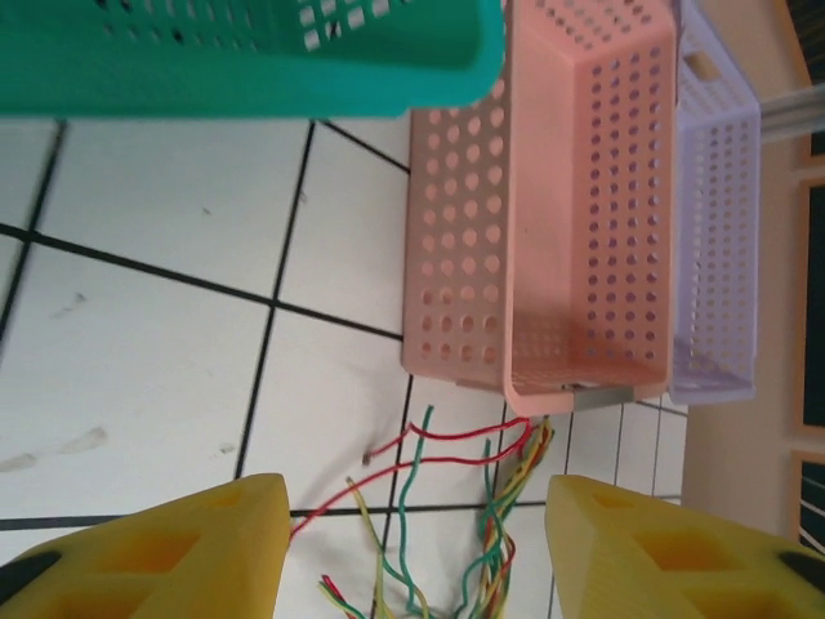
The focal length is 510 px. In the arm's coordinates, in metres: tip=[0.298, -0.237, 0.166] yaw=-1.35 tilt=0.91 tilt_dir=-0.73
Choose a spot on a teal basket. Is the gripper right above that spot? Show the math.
Teal basket: at (196, 58)
Spot straight below the gripper: (132, 401)
Gap right in the image: about -0.020 m, ignoring height (the point only appears right of the landing spot because of the viewpoint)
Gap up in the image: about 0.094 m
Image right, in the arm's axes = (cos(yaw), sin(yaw)) = (cos(-1.35), sin(-1.35)) = (0.219, -0.976)
Image up, in the arm's axes = (-sin(yaw), cos(yaw)) = (0.976, 0.219)
Move = gap right * image right + gap up * image up = -0.020 * (0.219, -0.976) + 0.094 * (0.976, 0.219) = (0.087, 0.040) m
Goal = tip + move = (0.298, -0.237) + (0.087, 0.040) = (0.385, -0.197) m
Distance to move = sqrt(0.087^2 + 0.040^2) = 0.096 m
Lined up (within 0.02 m)? 0.096 >= 0.02, so no
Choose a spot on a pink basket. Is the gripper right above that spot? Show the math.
Pink basket: at (536, 286)
Spot straight below the gripper: (132, 401)
Gap right in the image: about 0.286 m
Gap up in the image: about 0.059 m
Image right, in the arm's axes = (cos(yaw), sin(yaw)) = (cos(-1.35), sin(-1.35)) = (0.219, -0.976)
Image up, in the arm's axes = (-sin(yaw), cos(yaw)) = (0.976, 0.219)
Move = gap right * image right + gap up * image up = 0.286 * (0.219, -0.976) + 0.059 * (0.976, 0.219) = (0.120, -0.266) m
Goal = tip + move = (0.298, -0.237) + (0.120, -0.266) = (0.418, -0.503) m
Distance to move = sqrt(0.120^2 + (-0.266)^2) = 0.292 m
Lined up (within 0.02 m)? 0.292 >= 0.02, so no
